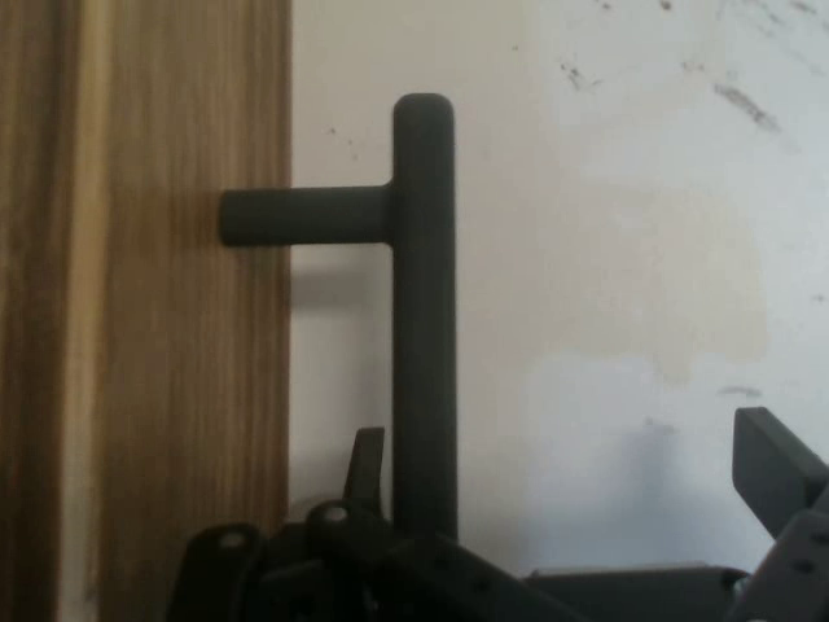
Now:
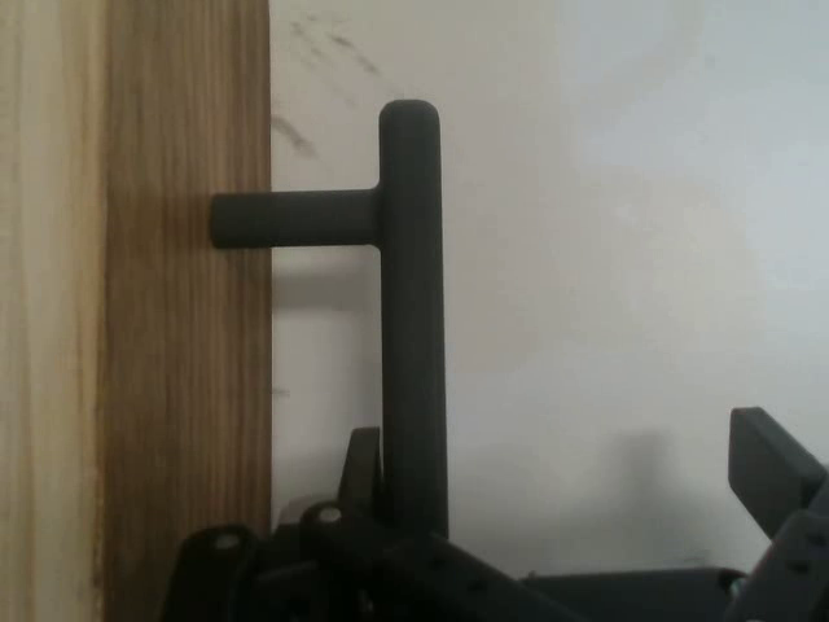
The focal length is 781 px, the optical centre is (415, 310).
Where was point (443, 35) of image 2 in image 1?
out of view
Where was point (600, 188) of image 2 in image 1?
out of view
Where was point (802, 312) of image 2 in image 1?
out of view
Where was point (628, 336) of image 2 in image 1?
out of view
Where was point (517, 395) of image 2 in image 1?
out of view
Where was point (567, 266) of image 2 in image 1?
out of view
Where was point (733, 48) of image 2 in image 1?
out of view
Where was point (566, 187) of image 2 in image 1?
out of view
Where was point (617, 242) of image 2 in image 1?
out of view
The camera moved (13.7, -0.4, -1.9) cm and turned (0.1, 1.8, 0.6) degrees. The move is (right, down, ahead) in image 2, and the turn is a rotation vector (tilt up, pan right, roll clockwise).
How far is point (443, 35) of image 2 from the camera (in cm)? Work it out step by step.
Same point in image 1: out of view, so can't triangulate
Depth by eye ≈ 26.2 cm
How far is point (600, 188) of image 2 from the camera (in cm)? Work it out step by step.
Same point in image 1: out of view, so can't triangulate
Depth by eye ≈ 25.1 cm
